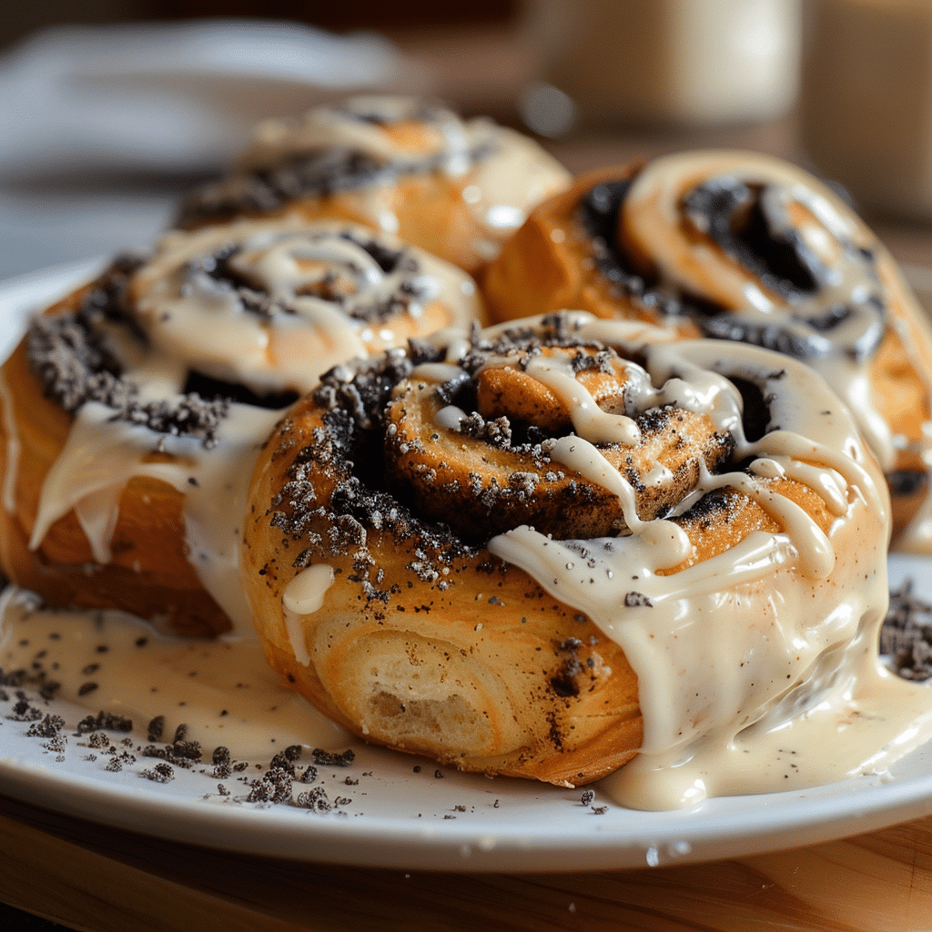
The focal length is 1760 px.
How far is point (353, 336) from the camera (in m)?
0.324
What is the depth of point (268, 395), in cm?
31.6
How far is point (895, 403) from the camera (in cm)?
32.9
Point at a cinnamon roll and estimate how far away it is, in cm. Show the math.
Location: (563, 546)
Endpoints: (241, 560), (885, 537)
Size in pixels = sqrt((885 - 241)^2 + (560 - 537)^2) = 644 px
Actual size ≈ 9.7 cm
Depth = focal length * actual size / size in pixels = 1760 * 9.7 / 644 = 26.5 cm
